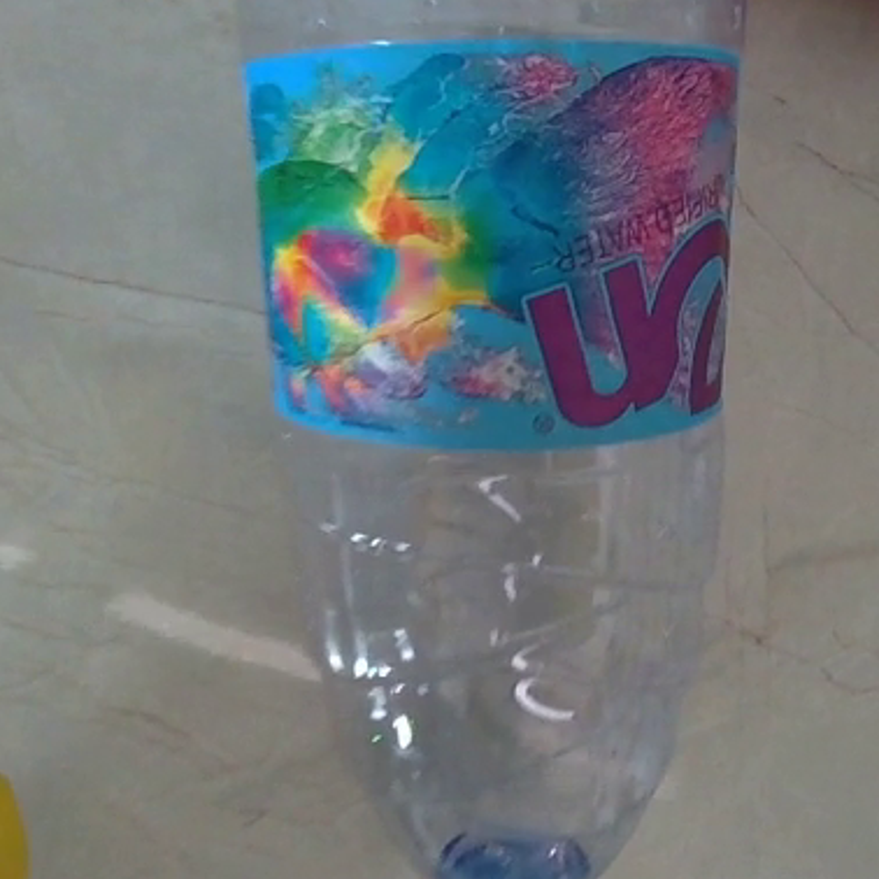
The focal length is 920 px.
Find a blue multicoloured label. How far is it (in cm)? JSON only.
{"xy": [496, 215], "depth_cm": 10.5}
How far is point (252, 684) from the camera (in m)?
0.191
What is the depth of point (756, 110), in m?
0.179
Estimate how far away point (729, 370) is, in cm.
19.1
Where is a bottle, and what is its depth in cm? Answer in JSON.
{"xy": [491, 98], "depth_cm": 10.2}
